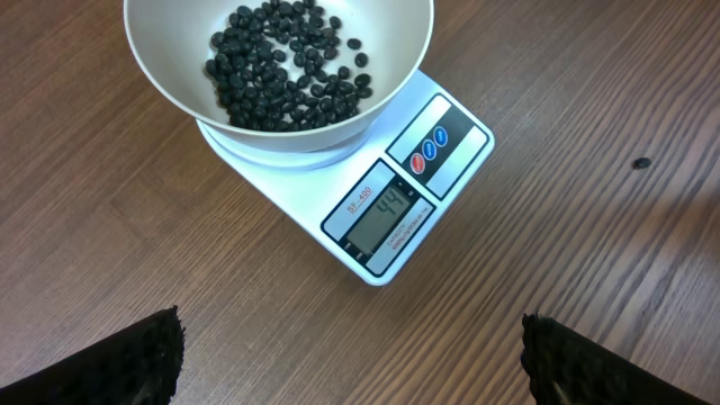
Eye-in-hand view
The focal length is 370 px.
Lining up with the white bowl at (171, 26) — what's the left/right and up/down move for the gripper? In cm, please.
11.3 cm to the left / 7.2 cm up
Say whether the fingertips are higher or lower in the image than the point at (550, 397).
higher
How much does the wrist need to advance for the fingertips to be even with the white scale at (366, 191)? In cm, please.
16.7 cm
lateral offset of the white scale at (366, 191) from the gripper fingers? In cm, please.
0.4 cm to the right
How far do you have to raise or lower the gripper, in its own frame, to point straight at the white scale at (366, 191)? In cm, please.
3.5 cm down
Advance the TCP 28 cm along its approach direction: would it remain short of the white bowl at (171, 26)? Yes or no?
no
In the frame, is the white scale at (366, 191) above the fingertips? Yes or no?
yes
